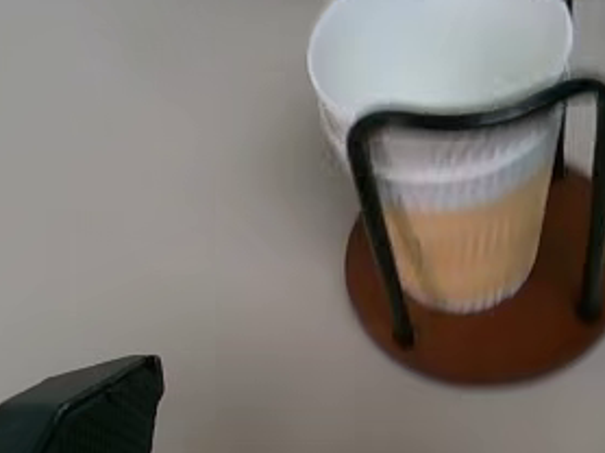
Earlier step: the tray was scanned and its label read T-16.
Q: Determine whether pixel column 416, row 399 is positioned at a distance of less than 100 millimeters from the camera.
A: No.
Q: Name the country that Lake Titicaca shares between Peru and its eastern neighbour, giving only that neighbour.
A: The eastern neighbour that shares Lake Titicaca with Peru is Bolivia.
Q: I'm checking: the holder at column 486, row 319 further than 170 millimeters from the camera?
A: Yes.
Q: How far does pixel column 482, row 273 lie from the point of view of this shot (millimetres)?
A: 272
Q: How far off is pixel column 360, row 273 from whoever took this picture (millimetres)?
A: 318
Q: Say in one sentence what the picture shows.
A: It shows a white and tan cup or stack of cups in a black wire holder with a brown round base, with part of a dark gripper at the lower left.
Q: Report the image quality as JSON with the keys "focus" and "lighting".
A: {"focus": "somewhat blurry", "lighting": "soft and even"}
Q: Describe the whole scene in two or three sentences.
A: White paper or plastic cups with a tan band sit in a black wire holder with a round reddish-brown base, on a plain light grey surface. A black, ridged gripper finger pokes in at the lower left corner. The rest of the surface in view is empty.
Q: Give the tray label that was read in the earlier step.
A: The tray label was T-16.
